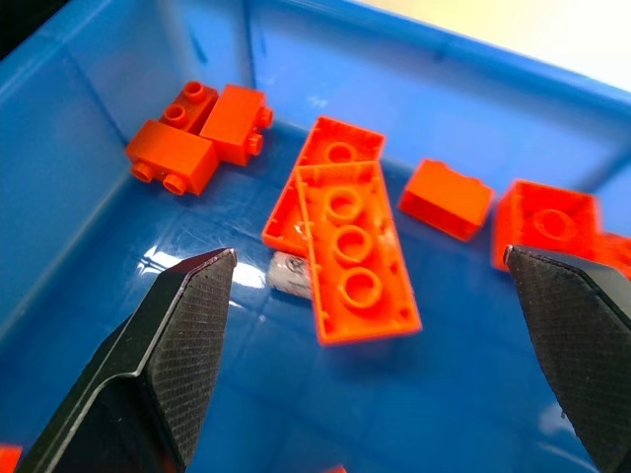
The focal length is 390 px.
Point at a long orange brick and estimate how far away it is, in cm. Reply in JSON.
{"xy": [354, 251], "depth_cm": 13.2}
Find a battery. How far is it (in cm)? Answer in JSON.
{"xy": [291, 274], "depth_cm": 14.4}
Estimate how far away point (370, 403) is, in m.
0.132
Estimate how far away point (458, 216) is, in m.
0.150
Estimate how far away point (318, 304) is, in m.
0.119
